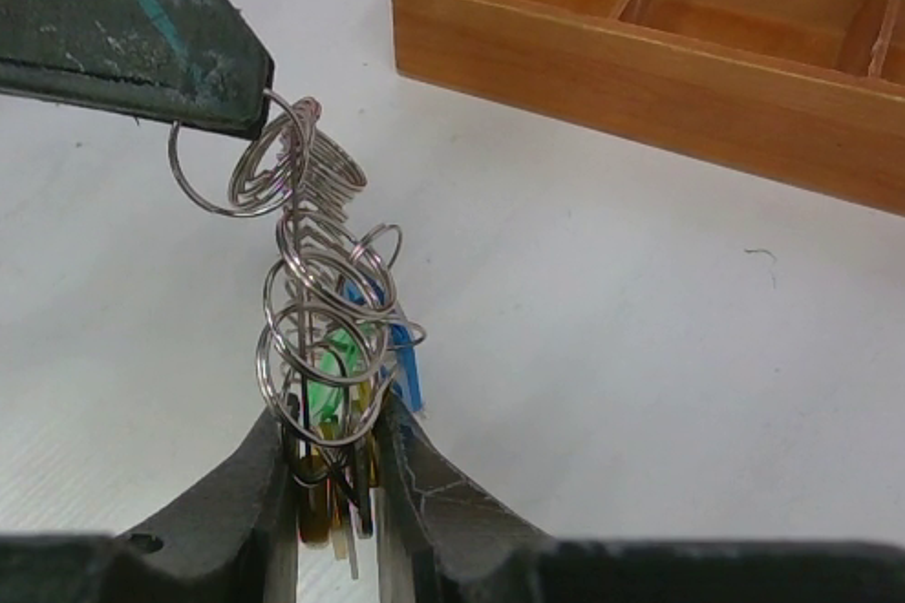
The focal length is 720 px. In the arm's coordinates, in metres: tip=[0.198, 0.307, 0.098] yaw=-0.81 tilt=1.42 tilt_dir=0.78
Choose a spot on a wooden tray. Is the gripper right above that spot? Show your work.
Wooden tray: pixel (741, 26)
Going straight down, the gripper lands at: (340, 406)
Error right in the image: about 0.167 m
Error up in the image: about 0.209 m
Image right, in the arm's axes = (cos(yaw), sin(yaw)) = (cos(-0.81), sin(-0.81)) = (0.689, -0.724)
Image up, in the arm's axes = (-sin(yaw), cos(yaw)) = (0.724, 0.689)
Move = error right * image right + error up * image up = 0.167 * (0.689, -0.724) + 0.209 * (0.724, 0.689) = (0.266, 0.023) m
New position = tip + move = (0.198, 0.307) + (0.266, 0.023) = (0.464, 0.330) m
Length of the move = sqrt(0.266^2 + 0.023^2) = 0.267 m
Lined up (within 0.02 m)? 0.267 >= 0.02, so no
